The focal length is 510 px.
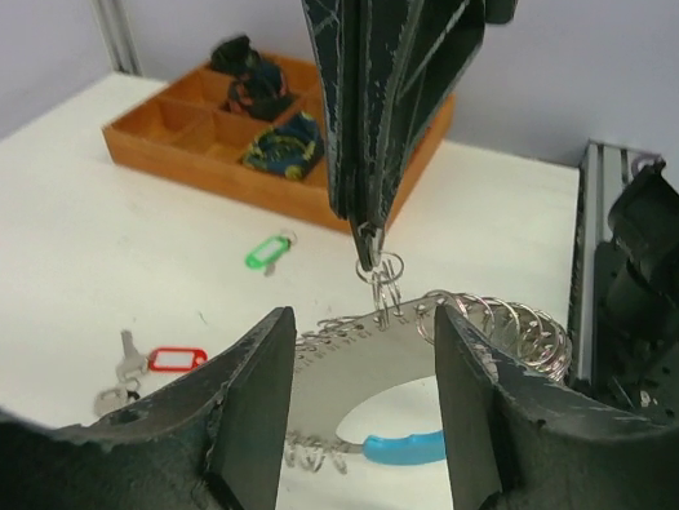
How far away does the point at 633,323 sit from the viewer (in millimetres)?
402

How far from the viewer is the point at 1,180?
1.972 ft

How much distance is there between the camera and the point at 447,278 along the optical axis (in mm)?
485

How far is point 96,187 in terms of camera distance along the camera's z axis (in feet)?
1.932

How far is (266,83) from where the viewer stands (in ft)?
2.067

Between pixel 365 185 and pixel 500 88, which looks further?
pixel 500 88

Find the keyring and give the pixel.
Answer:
(498, 327)

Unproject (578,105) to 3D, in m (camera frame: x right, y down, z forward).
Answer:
(0.310, -0.194, 0.631)

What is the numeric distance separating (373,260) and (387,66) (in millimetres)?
65

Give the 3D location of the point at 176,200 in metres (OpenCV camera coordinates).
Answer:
(-0.181, -0.061, 0.573)

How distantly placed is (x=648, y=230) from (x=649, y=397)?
0.444 feet

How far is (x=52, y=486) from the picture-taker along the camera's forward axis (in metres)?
0.042

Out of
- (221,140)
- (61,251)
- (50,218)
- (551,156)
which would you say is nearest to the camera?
(61,251)

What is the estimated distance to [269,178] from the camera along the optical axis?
52.1cm

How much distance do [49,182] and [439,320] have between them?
23.46 inches

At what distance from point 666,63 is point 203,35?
0.633m

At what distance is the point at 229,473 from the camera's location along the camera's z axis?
0.261 feet

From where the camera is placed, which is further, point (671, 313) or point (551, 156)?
point (551, 156)
